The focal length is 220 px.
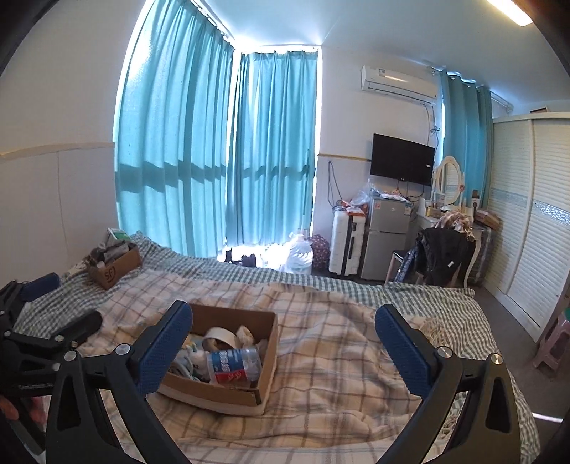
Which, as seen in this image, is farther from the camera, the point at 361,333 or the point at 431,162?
the point at 431,162

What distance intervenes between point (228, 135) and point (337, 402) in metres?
2.418

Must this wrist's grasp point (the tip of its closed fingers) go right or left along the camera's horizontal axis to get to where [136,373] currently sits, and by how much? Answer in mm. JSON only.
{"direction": "left", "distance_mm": 53}

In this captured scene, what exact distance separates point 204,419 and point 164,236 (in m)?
1.258

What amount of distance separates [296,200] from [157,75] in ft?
6.165

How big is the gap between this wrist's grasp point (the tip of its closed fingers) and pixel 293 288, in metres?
0.503

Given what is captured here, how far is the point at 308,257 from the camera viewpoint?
1.815m

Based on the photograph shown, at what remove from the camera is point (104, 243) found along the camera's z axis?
24.36 inches

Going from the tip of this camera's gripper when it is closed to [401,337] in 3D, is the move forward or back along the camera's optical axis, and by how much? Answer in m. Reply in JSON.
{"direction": "back", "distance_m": 0.051}

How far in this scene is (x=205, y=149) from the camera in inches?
66.34

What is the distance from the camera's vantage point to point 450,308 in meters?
0.519

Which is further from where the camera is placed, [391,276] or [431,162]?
[431,162]

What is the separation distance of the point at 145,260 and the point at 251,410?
733 millimetres

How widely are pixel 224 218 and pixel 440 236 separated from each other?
205.3 cm

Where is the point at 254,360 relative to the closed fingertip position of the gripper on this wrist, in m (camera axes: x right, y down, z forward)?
(-0.049, 0.157, 0.185)

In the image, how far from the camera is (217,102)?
66.33 inches

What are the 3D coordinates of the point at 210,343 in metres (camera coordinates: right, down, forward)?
(-0.145, 0.201, 0.378)

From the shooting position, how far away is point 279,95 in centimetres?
205.2

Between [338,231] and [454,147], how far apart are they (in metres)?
1.701

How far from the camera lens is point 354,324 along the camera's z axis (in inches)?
18.52

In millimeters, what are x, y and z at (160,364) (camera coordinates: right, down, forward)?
(-50, 50, 68)

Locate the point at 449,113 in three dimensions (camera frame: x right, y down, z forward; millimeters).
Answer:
(1856, -1420, 1635)

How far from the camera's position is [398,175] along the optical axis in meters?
1.991

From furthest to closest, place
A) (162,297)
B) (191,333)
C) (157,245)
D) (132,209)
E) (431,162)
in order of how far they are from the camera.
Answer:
1. (431,162)
2. (132,209)
3. (157,245)
4. (162,297)
5. (191,333)

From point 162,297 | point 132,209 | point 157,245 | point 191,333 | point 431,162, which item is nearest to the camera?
point 191,333

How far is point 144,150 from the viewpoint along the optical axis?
102.0 cm

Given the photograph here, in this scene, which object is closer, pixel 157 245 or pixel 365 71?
pixel 157 245
